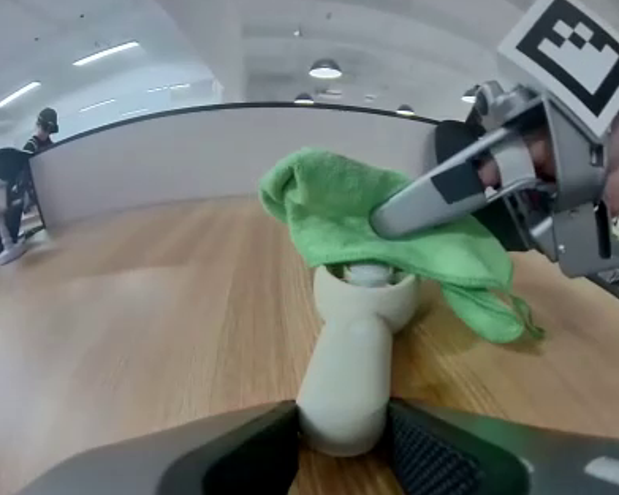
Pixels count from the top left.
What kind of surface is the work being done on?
A light brown wood-grain tabletop
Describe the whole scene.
A gripper at the bottom of the view holds a cream-coloured object with a rounded, hollow head over a wood-grain surface. From the right, a second, grey gripper with a black and white square marker presses a green cloth against the object's head. Behind a low pale partition there is a bright room with ceiling lights, and a person in a dark cap is at the far left.
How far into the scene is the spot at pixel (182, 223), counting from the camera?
~438 millimetres
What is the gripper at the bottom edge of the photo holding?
A cream-coloured object with a rounded head
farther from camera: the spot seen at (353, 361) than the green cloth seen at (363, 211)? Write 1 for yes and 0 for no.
0
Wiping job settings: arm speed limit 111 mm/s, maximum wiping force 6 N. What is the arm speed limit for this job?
The arm speed limit is 111 mm/s.
